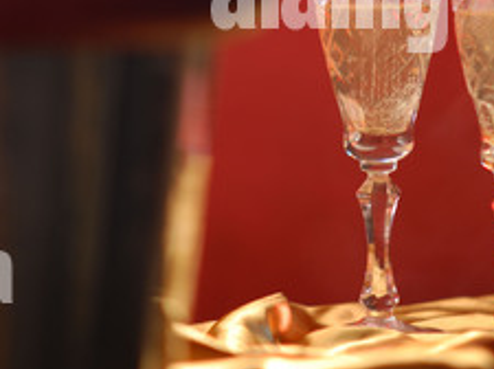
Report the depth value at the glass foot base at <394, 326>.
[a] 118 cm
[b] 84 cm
[b]
